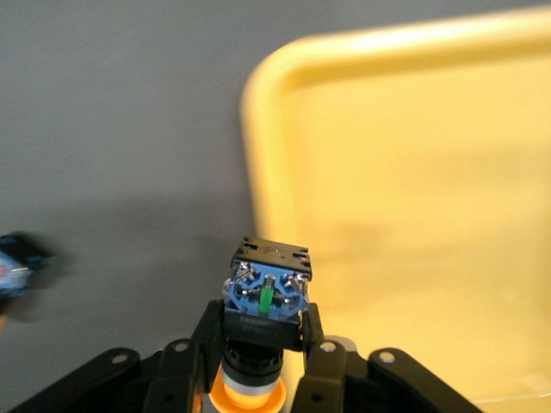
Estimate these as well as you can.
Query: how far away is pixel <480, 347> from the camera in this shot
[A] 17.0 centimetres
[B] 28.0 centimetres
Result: B
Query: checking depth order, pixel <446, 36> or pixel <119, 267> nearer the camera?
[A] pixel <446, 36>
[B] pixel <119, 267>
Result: A
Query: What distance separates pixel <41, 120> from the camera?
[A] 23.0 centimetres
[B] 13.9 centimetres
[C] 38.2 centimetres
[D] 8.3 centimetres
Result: A
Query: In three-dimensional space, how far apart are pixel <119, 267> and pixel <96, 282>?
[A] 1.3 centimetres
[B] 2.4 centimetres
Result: B
